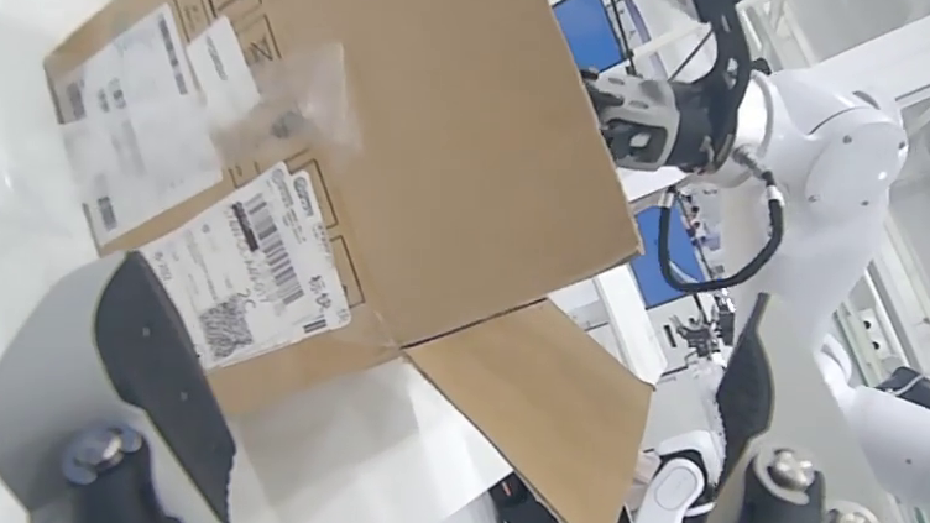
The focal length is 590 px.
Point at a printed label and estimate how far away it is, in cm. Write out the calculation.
Position in the image: (250, 280)
Edges: (219, 202), (294, 342)
Size in pixels = sqrt((294 - 219)**2 + (342 - 202)**2) = 159 px
True size ~ 8.0 cm
Distance = focal length * true size / size in pixels = 590 * 8.0 / 159 = 29.7 cm
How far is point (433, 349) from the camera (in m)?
0.28
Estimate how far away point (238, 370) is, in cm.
29.2
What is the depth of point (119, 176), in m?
0.32
